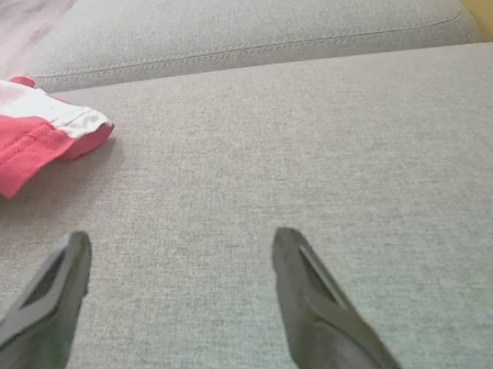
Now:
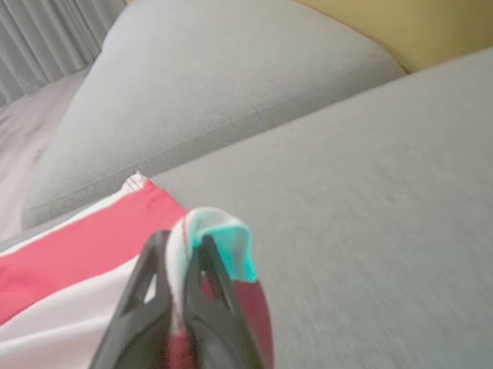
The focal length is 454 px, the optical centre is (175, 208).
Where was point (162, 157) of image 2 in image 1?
[202, 58]
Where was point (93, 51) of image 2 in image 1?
out of view
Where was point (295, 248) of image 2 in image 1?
[405, 183]
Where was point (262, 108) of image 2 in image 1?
[327, 35]
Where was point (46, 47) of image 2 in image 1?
out of view
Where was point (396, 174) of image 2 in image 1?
out of view
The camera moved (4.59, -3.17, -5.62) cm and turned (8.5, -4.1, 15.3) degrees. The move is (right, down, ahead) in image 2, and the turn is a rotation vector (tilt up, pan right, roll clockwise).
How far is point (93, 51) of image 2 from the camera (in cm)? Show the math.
Same point in image 1: out of view, so can't triangulate
Depth ≈ 354.7 cm
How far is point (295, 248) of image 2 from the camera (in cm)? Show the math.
Same point in image 1: (405, 183)
Lens distortion: small
Corrected for the turn = (405, 183) rotated by (-8.5, 4.1, -15.3) degrees = (439, 184)
Parallax in x = 439 - 295 = 144 px
Pixels from centre = 439 - 175 = 264 px
Depth = (focal length × move right - pixels from centre × move ahead) / parallax = (454 × 4.59 - 264 × (-5.62)) / 144 = (2083.86 - (-1483.68)) / 144 = 3567.54 / 144 = 24.8 cm
